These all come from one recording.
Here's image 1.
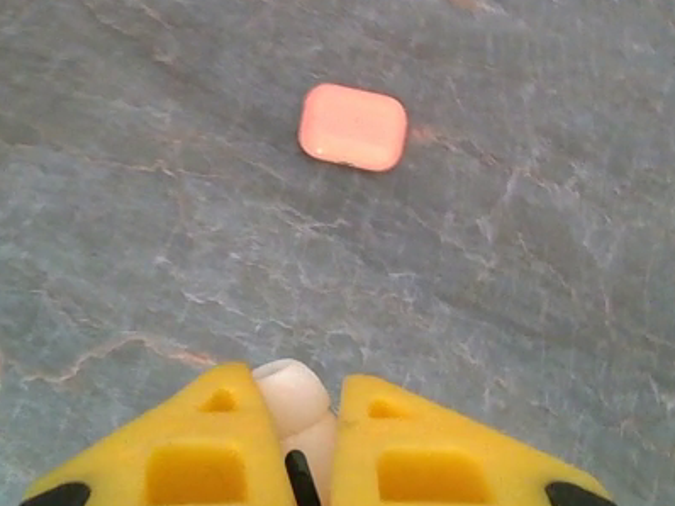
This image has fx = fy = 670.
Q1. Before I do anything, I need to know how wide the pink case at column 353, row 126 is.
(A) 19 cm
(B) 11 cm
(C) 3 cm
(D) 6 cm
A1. D

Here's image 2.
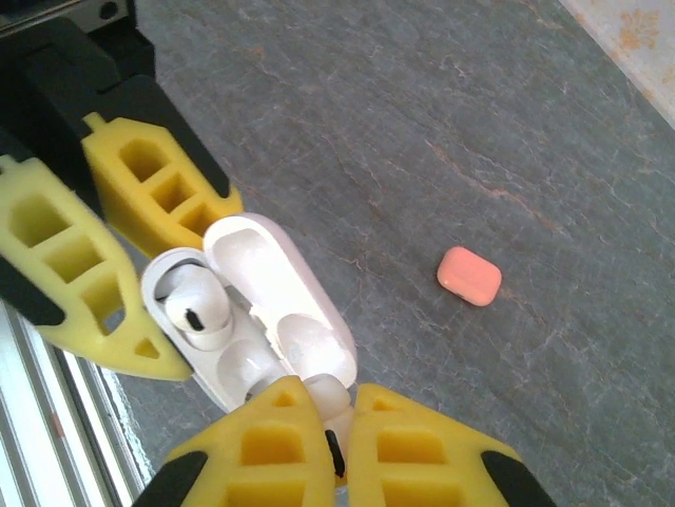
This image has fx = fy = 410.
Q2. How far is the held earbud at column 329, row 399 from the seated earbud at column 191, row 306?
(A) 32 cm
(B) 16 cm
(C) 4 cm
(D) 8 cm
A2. C

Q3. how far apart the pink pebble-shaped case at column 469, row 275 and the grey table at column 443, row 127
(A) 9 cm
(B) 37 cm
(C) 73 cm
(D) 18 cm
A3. D

